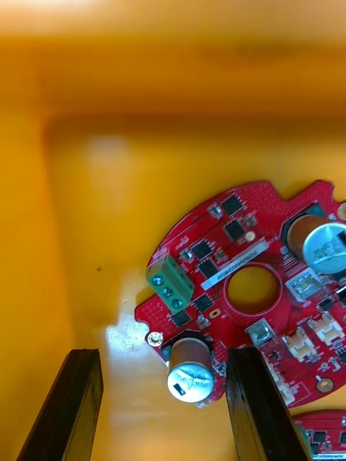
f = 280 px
Test: the green terminal block at [176, 290] width greater than 3.8 centimetres? Answer in JSON.
=> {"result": false}
What's the depth of the circuit board at [303, 340] in this frame? Answer in centimeters. Answer in JSON.
=> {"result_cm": 10.3}
What's the distance from my viewpoint to the yellow plastic bin at [95, 127]? Answer in centimeters. Answer in JSON.
=> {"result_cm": 9.2}
